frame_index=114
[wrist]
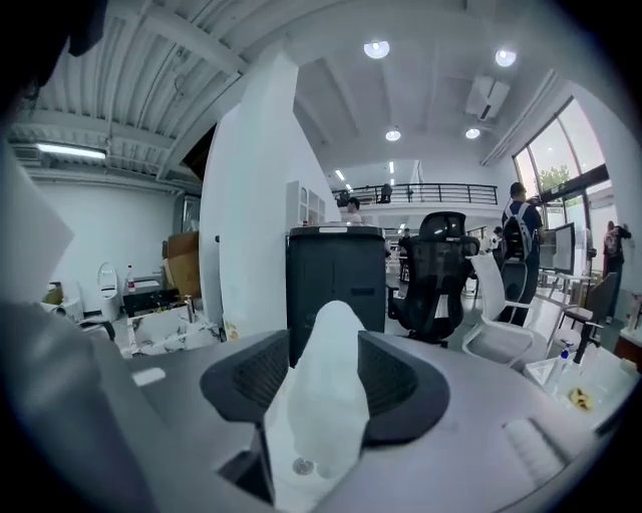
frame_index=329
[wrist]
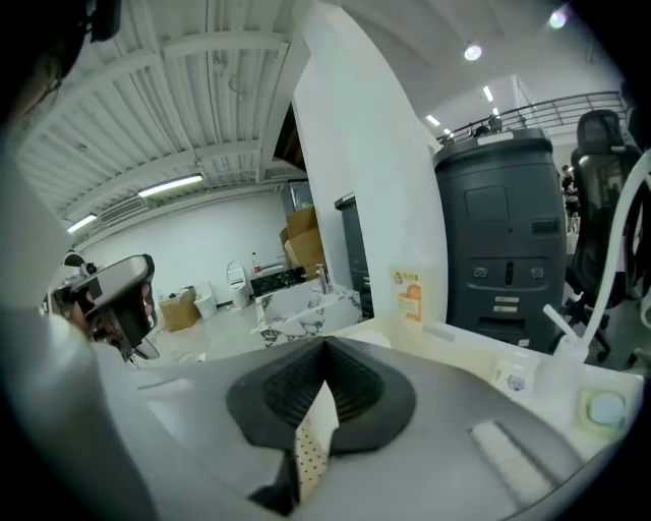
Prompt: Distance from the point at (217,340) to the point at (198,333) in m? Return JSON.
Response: {"answer_m": 0.67}

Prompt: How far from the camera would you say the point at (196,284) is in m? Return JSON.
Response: {"answer_m": 3.08}

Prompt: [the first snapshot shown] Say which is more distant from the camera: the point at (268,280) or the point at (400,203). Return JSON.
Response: {"answer": "point at (400,203)"}

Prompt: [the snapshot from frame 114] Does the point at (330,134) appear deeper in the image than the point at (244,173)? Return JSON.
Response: {"answer": true}

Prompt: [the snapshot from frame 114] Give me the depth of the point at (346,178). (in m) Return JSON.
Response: {"answer_m": 6.77}

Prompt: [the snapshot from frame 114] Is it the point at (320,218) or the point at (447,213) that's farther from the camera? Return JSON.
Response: {"answer": "point at (320,218)"}

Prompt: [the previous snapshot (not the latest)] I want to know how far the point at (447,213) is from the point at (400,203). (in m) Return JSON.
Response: {"answer_m": 5.71}

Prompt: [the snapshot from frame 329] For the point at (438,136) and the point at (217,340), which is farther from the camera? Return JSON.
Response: {"answer": "point at (438,136)"}

